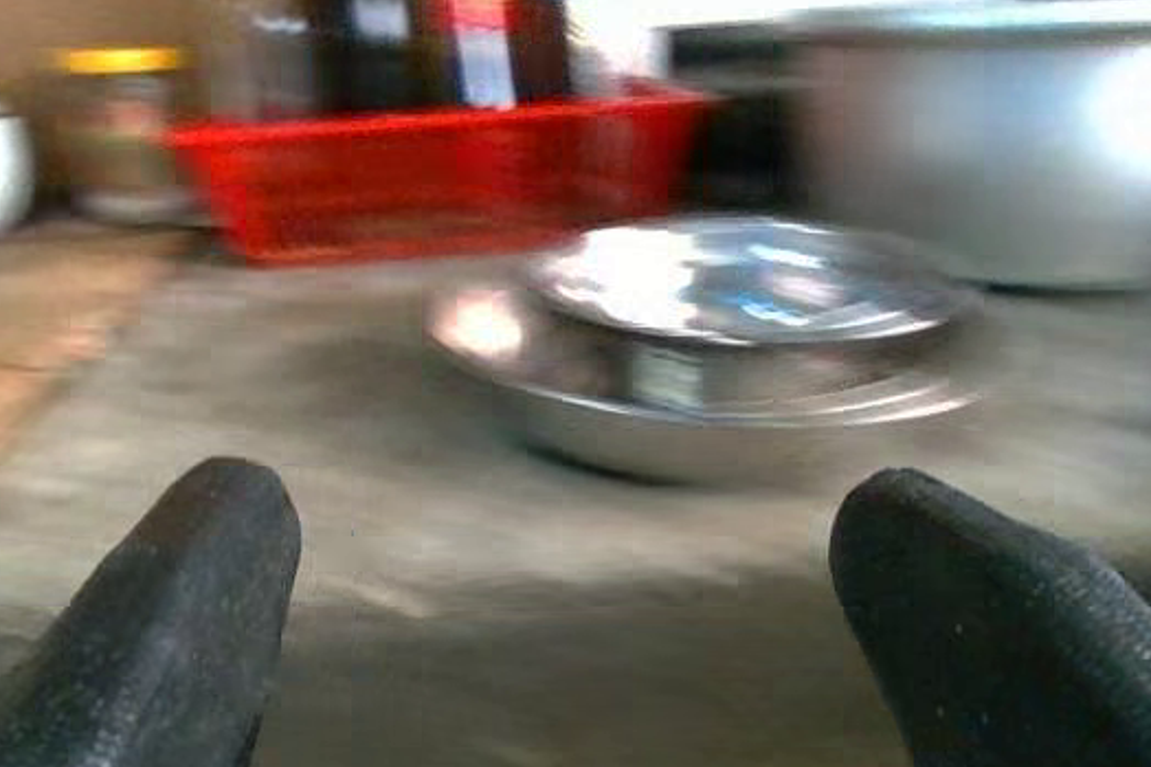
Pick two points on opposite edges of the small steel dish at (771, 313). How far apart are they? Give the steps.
Actual span ≈ 14.2 cm
Opposite edges: (550, 313), (974, 313)
Apparent span = 974 − 550 = 424 px
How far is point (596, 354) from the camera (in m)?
0.310
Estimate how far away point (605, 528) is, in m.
0.263
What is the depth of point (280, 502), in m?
0.095
